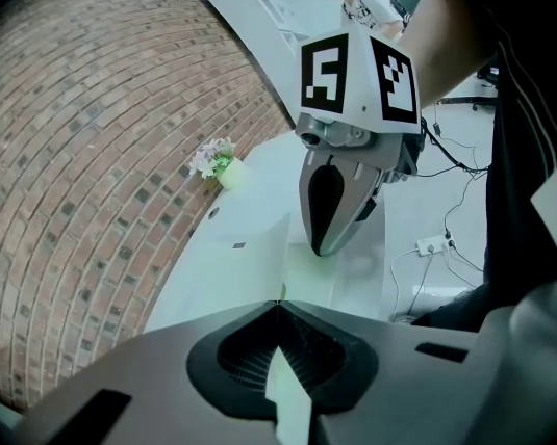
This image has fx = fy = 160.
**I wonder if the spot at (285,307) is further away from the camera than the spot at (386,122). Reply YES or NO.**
YES.

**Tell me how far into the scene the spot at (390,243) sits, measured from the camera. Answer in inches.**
Around 31.0 in.

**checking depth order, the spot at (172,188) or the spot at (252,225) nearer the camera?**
The spot at (252,225).

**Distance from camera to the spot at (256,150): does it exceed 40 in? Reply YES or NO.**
NO.

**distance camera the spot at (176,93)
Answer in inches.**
Around 19.7 in.

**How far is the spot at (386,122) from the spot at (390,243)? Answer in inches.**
Around 37.2 in.

